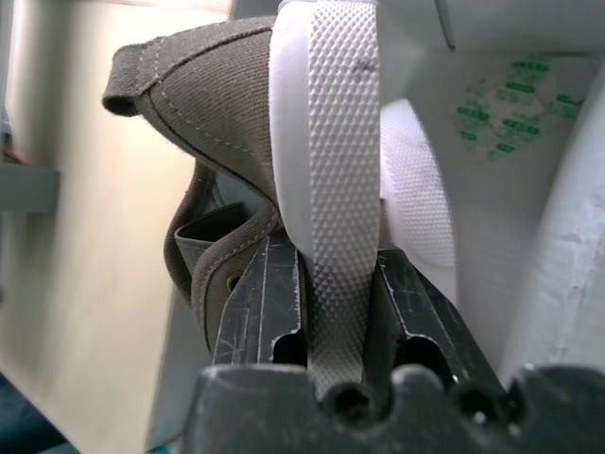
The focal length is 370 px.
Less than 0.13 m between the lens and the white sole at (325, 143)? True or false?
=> true
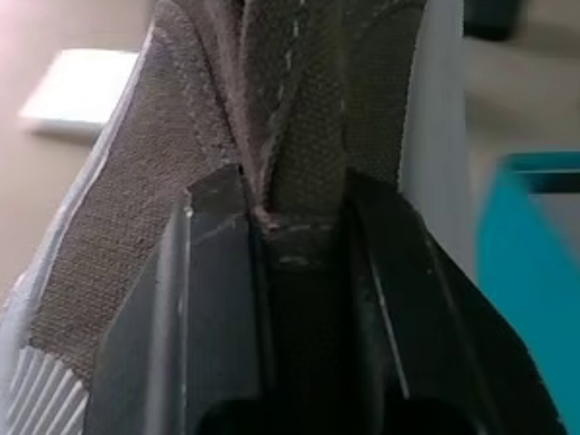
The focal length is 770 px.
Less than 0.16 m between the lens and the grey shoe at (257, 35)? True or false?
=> true
